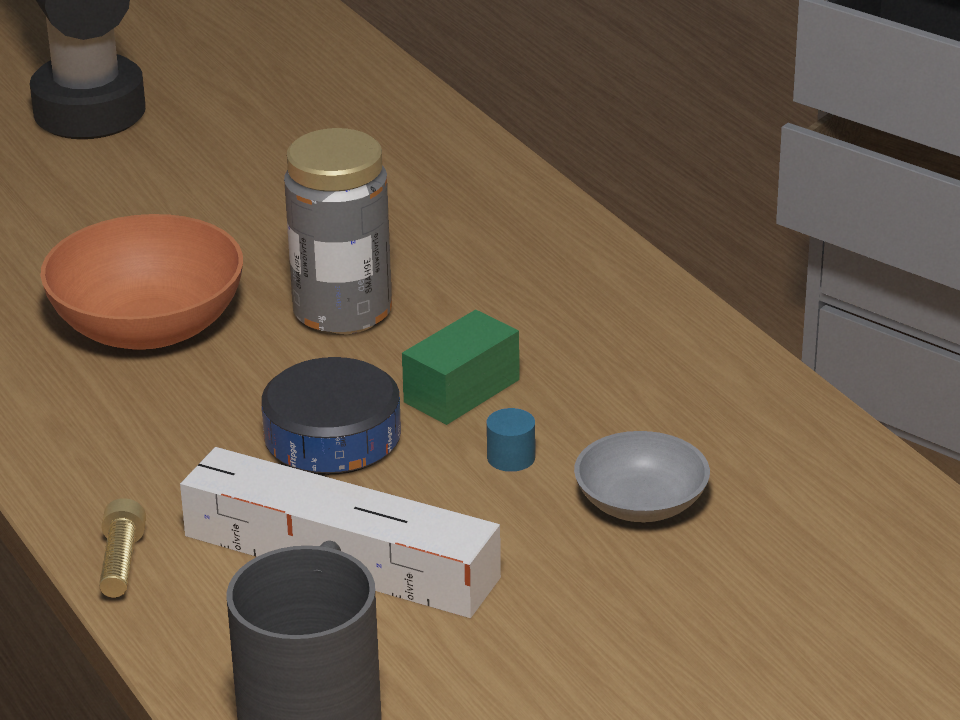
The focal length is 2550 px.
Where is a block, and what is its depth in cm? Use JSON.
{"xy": [460, 366], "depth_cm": 157.5}
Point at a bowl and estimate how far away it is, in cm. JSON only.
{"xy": [642, 475], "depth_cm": 153.5}
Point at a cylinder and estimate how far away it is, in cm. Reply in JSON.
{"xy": [511, 439], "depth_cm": 153.4}
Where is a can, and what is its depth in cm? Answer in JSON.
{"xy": [331, 415], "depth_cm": 153.9}
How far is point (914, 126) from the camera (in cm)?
266.3
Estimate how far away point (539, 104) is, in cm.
371.6
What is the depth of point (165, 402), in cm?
161.5
